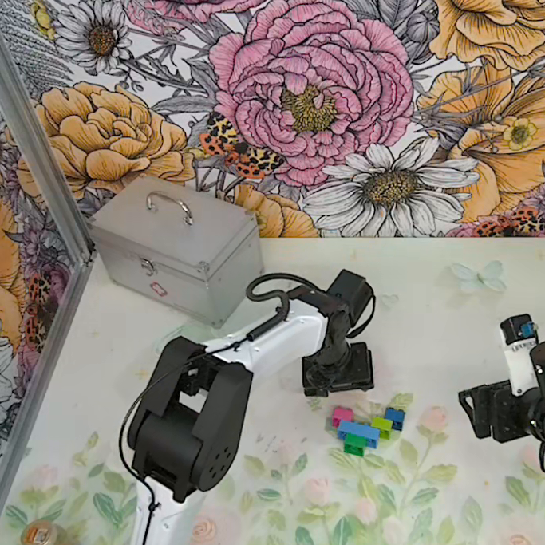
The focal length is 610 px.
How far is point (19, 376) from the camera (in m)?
1.045
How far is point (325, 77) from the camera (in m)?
0.995
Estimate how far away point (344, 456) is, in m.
0.946
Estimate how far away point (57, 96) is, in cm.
102.0
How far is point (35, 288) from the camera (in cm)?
110.0
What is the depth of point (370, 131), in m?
1.077
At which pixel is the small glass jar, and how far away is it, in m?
(46, 544), 0.771 m
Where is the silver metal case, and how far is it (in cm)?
(187, 248), 102.4 cm
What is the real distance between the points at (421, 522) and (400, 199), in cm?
60.7
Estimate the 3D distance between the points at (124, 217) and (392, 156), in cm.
49.0
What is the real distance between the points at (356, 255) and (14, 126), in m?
0.646
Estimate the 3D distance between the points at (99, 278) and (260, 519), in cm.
58.3
